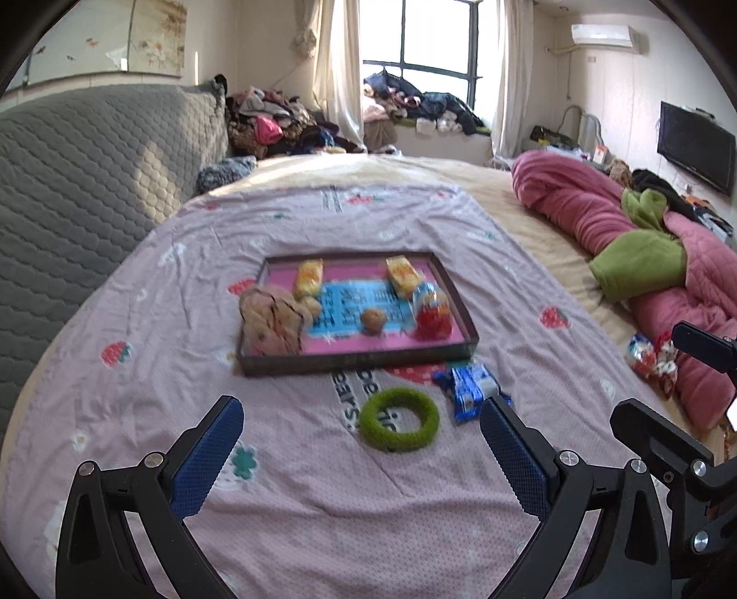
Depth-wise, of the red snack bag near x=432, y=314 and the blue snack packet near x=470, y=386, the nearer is the blue snack packet.
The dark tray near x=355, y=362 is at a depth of three hundred thirty-four millimetres.
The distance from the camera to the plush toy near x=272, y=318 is three hundred fifty-five millimetres.
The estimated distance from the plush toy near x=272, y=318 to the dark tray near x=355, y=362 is one hundred twenty-one millimetres.
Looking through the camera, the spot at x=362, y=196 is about seven hundred ninety-seven millimetres away.
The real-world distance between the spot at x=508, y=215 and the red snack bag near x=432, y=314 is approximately six hundred sixty-one millimetres.
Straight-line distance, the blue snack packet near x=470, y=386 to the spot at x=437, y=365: sixty-three millimetres.
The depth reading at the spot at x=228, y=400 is one hundred three millimetres.
